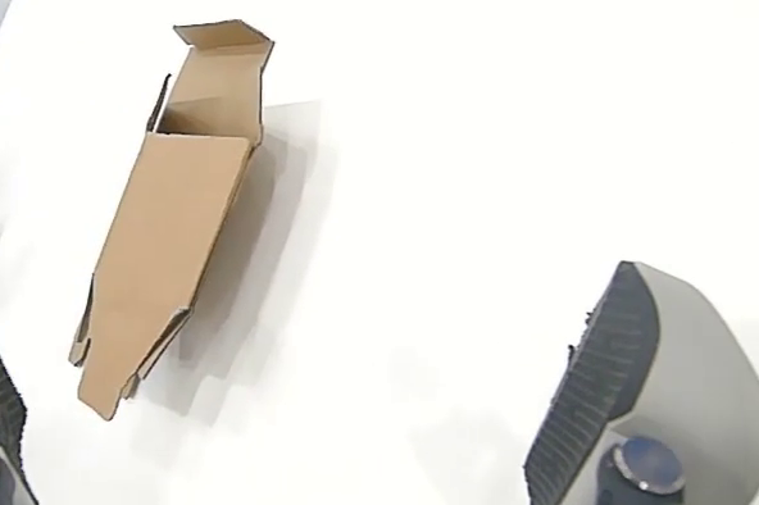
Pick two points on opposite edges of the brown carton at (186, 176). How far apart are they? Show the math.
Real size ≈ 21.2 cm
Endpoints: (106, 419), (238, 21)
Apparent size = √((238 − 106)² + (419 − 21)²) = 419 px
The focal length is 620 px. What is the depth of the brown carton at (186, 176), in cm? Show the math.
Depth = focal length × real size / apparent size = 620 × 21.2 / 419 = 31.4 cm
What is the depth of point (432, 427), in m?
0.218
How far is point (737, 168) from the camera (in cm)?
18.1
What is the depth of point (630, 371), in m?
0.086
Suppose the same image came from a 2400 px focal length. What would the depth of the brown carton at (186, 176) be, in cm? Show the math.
Depth = focal length × real size / apparent size = 2400 × 21.2 / 419 = 121.4 cm
